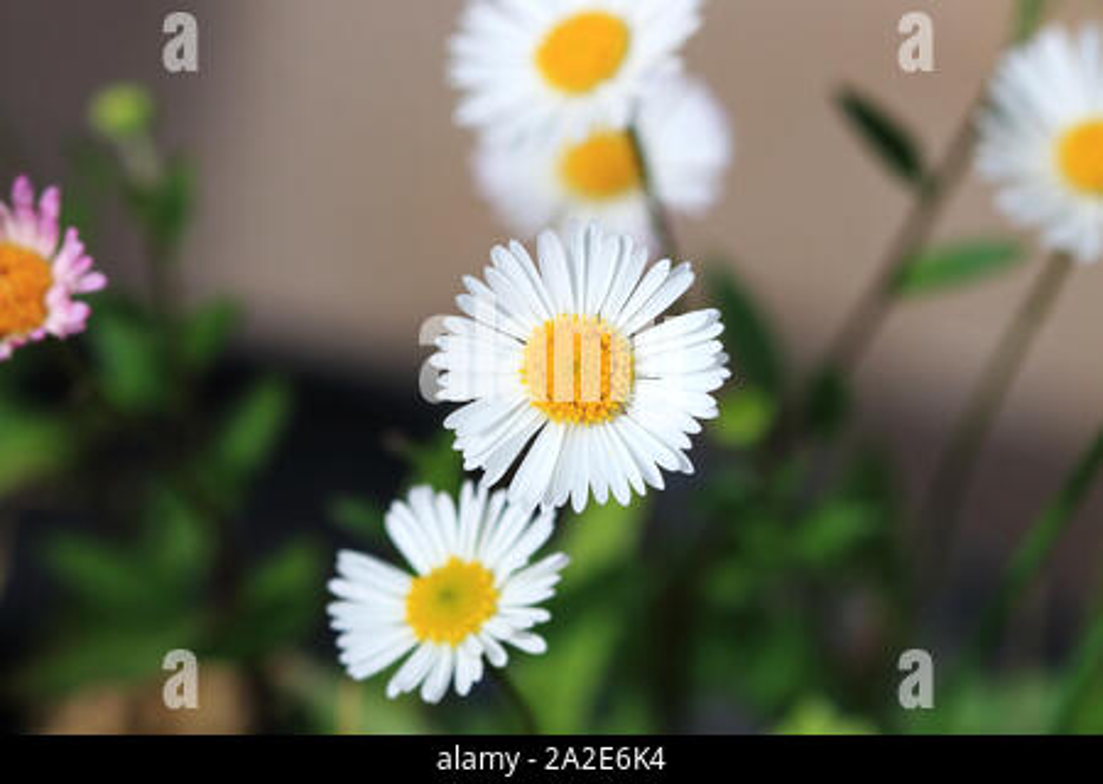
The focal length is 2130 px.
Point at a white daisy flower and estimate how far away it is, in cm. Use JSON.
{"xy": [579, 371], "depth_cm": 14.9}
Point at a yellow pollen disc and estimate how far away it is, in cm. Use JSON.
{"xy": [577, 371], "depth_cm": 14.9}
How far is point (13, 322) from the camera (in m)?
0.151
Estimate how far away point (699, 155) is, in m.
0.207
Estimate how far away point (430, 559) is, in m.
0.149
